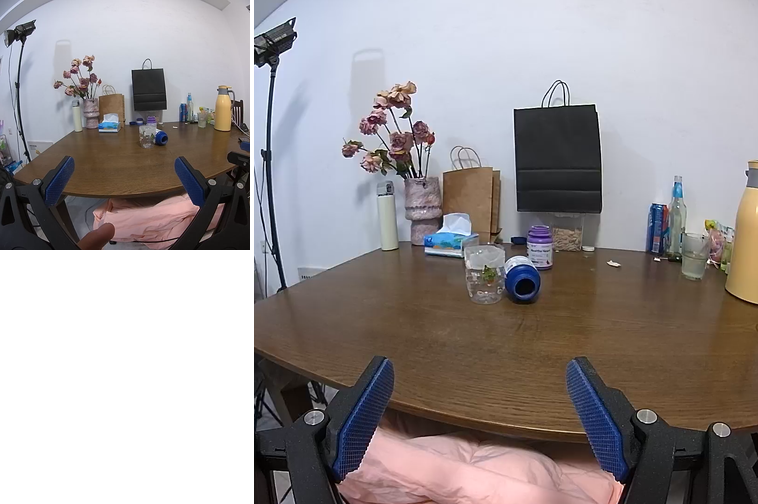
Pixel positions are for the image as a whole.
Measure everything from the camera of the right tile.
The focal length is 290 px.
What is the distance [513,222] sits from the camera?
38.28 inches

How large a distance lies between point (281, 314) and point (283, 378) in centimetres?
14.1

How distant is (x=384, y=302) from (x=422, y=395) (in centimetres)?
27.2

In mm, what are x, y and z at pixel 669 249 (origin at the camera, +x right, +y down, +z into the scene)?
(532, -20, 823)

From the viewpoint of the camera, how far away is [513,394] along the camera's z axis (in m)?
0.258

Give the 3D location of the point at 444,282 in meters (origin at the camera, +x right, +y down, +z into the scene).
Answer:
(-0.127, 0.063, 0.577)

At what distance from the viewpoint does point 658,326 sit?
385mm

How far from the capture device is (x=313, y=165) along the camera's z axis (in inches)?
43.29

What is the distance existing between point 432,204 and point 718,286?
2.888 ft

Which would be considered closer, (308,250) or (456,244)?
(456,244)

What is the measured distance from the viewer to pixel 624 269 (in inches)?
26.54

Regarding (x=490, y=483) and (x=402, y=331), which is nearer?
(x=490, y=483)

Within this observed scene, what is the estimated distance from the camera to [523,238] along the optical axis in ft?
3.126

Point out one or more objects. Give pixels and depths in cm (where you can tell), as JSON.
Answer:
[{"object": "yellow jug", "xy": [757, 237]}, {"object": "glass", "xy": [695, 256]}, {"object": "purple jar", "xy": [540, 248], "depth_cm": 65.1}]

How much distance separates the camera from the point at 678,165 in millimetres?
799

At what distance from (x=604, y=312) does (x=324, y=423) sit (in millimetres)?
438

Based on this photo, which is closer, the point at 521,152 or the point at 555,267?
the point at 555,267

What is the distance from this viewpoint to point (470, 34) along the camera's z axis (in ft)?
2.736
